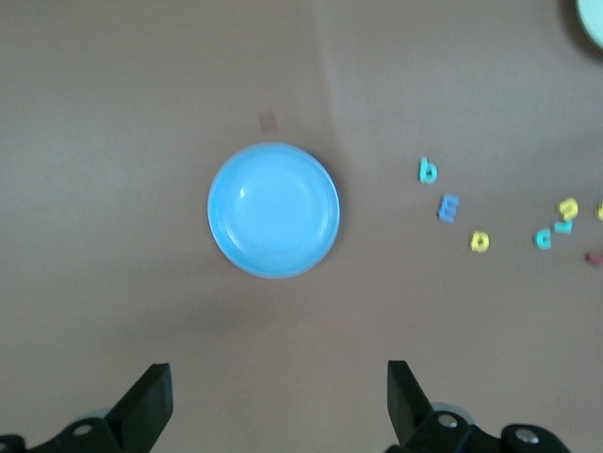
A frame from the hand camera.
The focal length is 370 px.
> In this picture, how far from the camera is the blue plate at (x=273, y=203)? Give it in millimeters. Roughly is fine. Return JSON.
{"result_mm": 563}
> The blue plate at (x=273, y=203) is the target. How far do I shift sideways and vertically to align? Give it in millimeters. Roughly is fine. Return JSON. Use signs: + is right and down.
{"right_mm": -38, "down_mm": -69}
